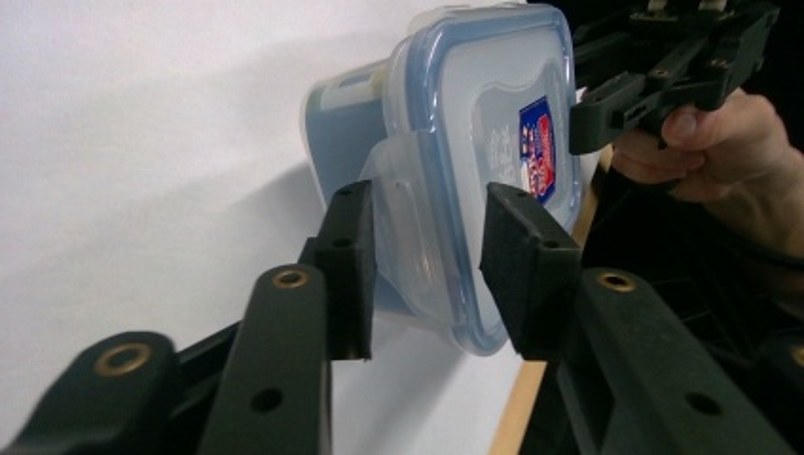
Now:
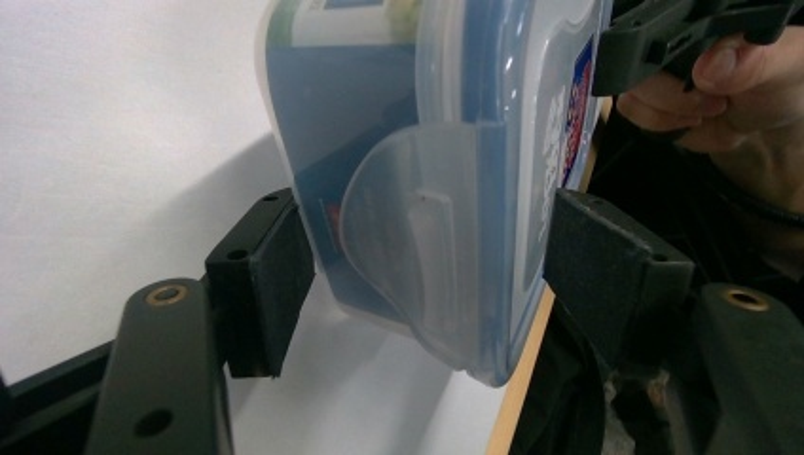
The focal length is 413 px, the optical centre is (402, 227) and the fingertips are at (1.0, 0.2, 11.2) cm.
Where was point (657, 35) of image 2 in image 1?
[616, 107]
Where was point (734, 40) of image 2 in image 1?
[690, 107]
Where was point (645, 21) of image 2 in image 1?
[604, 97]
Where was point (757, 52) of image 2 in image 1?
[712, 116]
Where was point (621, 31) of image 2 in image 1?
[585, 105]
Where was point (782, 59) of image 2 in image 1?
[737, 121]
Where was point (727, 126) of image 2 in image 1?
[711, 178]
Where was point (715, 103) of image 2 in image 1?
[694, 158]
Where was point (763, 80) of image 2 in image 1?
[723, 138]
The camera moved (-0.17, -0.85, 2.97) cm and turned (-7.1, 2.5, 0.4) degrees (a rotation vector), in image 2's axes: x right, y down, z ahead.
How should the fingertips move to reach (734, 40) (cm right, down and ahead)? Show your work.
Same point in image 1: (690, 107)
Lens distortion: small
Without the rotation = (690, 107) rotated by (7.1, -2.5, -0.4) degrees = (675, 52)
Parallax in x = 675 - 734 = -59 px
Pixels from centre = 675 - 402 = 273 px
Depth = (focal length * move right - pixels from centre * move ahead) / parallax = (413 * (-0.17) - 273 * 2.97) / (-59) = (-70.21 - 810.81) / (-59) = -881.02 / (-59) = 14.9 cm
Right of the camera = (x - centre x) * depth / focal length = (734 - 402) * 14.9 / 413 = 12.0 cm
Down from the camera = (y - centre y) * depth / focal length = (40 - 227) * 14.9 / 413 = -6.7 cm
From the fingertips = (right, down, depth) - fingertips = (12.0, -6.7, 14.9) - (1.0, 0.2, 11.2) = (11.0, -6.9, 3.7) cm
Would the fingertips close on that exact spot? no
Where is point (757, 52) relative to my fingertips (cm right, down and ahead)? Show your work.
Same point in image 1: (712, 116)
Lens distortion: small
Without the rotation = (712, 116) rotated by (7.1, -2.5, -0.4) degrees = (696, 61)
Parallax in x = 696 - 757 = -61 px
Pixels from centre = 696 - 402 = 294 px
Depth = (focal length * move right - pixels from centre * move ahead) / parallax = (413 * (-0.17) - 294 * 2.97) / (-61) = (-70.21 - 873.18) / (-61) = -943.39 / (-61) = 15.5 cm
Right of the camera ~ 13.5 cm
Down from the camera ~ -6.7 cm
From the fingertips = (right, down, depth) - fingertips = (13.5, -6.7, 15.5) - (1.0, 0.2, 11.2) = (12.5, -6.9, 4.3) cm
Would the fingertips close on that exact spot? no
